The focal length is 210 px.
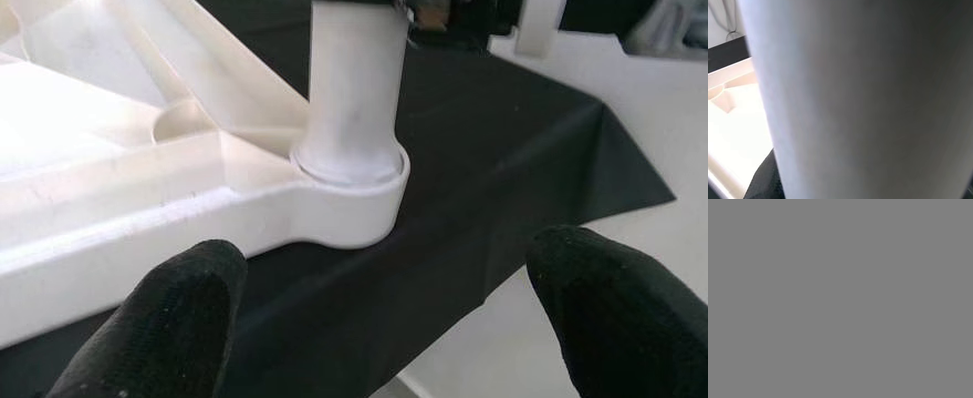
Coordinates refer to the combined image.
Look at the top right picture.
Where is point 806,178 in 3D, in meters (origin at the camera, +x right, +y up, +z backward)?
(-0.010, -0.023, -0.062)

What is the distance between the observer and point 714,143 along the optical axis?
0.654 ft

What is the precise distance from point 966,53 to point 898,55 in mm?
15

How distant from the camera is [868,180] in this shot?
57 millimetres

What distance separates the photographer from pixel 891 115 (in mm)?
49

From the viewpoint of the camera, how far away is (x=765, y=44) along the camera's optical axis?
5.0cm

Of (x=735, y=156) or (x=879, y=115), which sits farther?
(x=735, y=156)

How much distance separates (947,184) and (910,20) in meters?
0.049

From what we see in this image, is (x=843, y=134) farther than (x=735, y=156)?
No

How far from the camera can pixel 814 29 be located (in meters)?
0.043

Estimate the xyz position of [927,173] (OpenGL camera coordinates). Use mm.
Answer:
(23, -20, -59)

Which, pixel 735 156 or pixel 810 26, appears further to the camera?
pixel 735 156

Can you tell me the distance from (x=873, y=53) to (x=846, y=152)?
26 mm

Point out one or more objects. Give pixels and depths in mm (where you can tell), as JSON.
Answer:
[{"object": "ribbed tabletop", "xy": [710, 117]}, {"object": "leg", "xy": [871, 86], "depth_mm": 46}]

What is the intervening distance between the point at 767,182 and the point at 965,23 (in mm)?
67

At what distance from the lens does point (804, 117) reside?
0.175 feet

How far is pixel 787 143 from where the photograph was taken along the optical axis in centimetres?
6.1

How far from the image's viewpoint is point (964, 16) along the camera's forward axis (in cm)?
4.2
